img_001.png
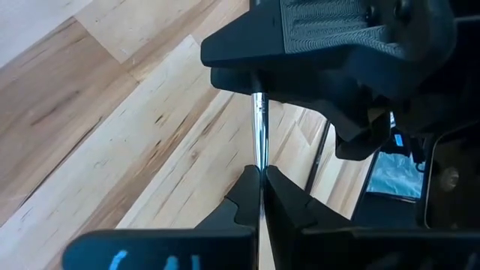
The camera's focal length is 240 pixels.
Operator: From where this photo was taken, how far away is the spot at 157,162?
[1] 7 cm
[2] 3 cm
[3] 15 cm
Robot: 3
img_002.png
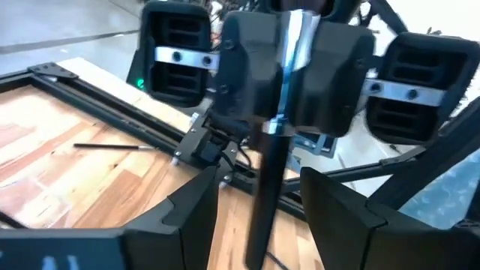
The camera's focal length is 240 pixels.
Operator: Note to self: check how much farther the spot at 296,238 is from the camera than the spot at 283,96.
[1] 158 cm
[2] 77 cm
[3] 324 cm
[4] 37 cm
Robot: 4
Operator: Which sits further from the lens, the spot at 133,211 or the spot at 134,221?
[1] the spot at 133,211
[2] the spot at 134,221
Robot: 1
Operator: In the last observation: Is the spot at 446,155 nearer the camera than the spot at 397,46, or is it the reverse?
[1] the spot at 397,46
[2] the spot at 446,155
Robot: 1
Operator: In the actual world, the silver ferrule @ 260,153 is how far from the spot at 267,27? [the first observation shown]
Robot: 5 cm
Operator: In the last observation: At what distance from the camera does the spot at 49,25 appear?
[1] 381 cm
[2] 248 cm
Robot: 2
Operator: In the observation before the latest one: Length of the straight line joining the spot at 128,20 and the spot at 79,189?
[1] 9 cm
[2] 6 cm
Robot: 1
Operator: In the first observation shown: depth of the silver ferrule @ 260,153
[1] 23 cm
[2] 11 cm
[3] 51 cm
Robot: 2
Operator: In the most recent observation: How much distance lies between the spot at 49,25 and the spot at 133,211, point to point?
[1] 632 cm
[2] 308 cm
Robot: 2
